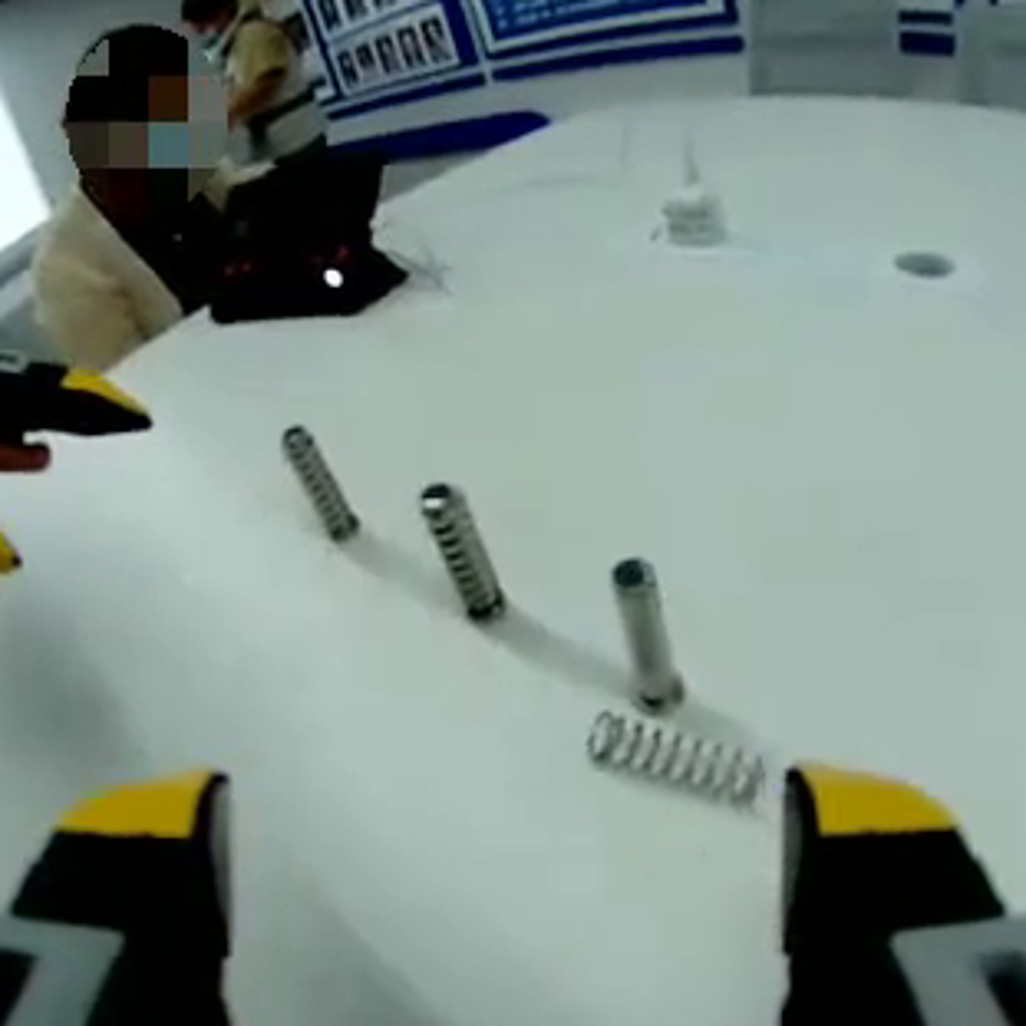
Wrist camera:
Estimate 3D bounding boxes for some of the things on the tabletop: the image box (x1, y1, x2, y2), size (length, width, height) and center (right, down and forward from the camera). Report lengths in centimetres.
- metal cylinder: [610, 558, 683, 713]; [1.3, 0.9, 5.7]; [3.8, 3.8, 19.3] cm

